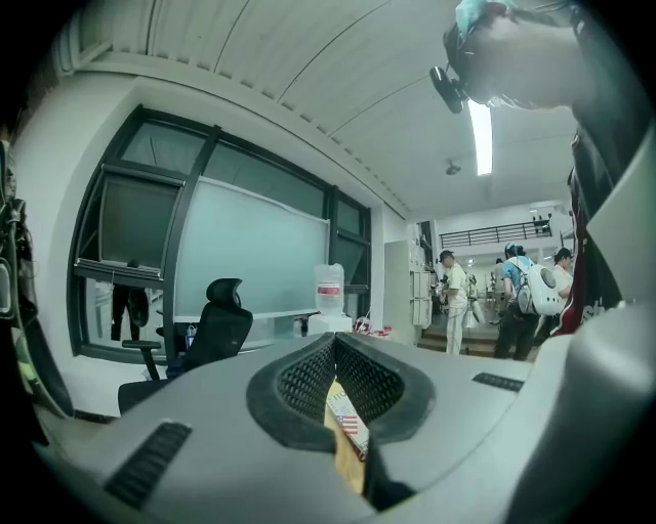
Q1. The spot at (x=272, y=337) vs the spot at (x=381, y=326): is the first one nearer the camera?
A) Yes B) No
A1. A

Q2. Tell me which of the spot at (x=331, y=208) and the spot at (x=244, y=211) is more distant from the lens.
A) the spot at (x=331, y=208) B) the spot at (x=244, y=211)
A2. A

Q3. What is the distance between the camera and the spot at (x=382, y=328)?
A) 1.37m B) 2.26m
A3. B

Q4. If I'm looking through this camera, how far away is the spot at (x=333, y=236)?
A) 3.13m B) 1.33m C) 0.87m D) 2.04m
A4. D

